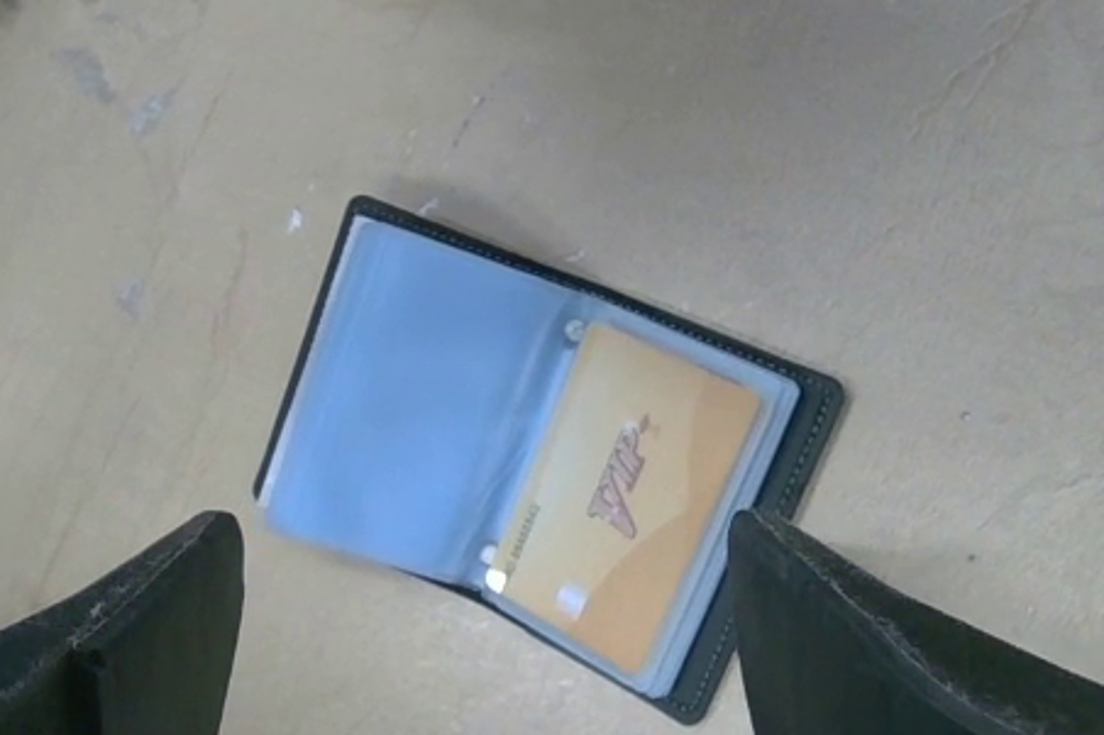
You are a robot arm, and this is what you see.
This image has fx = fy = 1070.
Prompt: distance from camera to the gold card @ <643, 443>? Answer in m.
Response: 0.293

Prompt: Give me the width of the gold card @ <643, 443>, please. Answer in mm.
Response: 53

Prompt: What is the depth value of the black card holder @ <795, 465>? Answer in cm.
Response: 28.0

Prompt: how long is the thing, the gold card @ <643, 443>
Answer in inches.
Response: 3.3

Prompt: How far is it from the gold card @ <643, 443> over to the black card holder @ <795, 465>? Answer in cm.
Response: 4.1

